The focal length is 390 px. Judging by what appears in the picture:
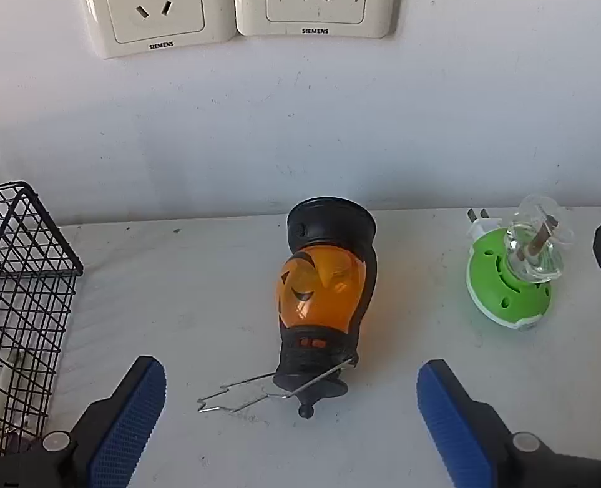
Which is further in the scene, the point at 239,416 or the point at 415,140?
the point at 415,140

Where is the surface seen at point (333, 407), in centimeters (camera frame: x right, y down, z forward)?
(1.9, 9.0, 19.9)

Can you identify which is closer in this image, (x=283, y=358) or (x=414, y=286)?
(x=283, y=358)

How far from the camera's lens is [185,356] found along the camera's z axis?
0.712ft

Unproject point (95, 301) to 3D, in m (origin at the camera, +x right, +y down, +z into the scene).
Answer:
(-0.143, 0.038, 0.238)

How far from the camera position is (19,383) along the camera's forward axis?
0.637 ft

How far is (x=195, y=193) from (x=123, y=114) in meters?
0.083

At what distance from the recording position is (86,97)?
0.206 metres

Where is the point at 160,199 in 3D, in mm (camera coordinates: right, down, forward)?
(-107, -35, 279)

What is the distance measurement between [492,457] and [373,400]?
0.472ft

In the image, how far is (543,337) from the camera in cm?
22.0

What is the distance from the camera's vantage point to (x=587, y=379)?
0.648ft

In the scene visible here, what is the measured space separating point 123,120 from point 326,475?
24.6cm

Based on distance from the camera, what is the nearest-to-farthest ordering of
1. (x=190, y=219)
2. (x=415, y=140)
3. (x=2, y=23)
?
(x=2, y=23) < (x=415, y=140) < (x=190, y=219)

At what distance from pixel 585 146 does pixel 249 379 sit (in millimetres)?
319

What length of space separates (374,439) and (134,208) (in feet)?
0.785

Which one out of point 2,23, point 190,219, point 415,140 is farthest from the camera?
point 190,219

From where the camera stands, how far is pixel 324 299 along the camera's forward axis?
0.189 m

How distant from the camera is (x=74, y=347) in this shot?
0.706 feet

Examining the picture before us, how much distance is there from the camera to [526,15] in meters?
0.176

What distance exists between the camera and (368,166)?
0.271 m

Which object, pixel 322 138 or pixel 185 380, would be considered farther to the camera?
pixel 322 138

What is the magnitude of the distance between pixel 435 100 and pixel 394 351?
16.2cm
